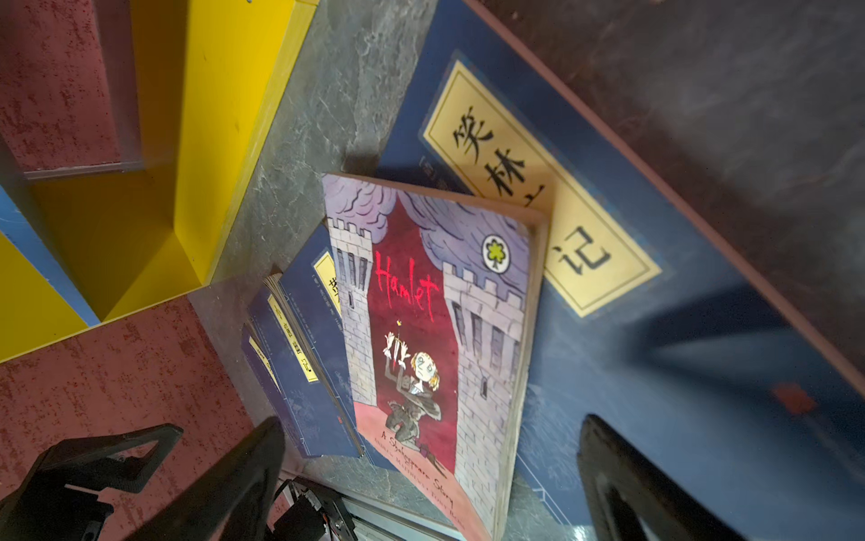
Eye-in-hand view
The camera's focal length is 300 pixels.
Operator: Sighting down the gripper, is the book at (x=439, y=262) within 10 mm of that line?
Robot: no
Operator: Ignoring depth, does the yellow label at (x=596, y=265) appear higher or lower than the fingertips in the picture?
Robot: higher
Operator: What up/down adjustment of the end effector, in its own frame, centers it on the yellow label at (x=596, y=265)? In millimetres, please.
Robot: up 43 mm
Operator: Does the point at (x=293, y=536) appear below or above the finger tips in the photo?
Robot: below
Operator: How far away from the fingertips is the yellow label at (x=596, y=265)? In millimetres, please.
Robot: approx. 75 mm
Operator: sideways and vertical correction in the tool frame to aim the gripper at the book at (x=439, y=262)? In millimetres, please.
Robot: right 7 mm and up 29 mm
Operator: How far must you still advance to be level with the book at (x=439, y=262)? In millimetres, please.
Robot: approx. 55 mm
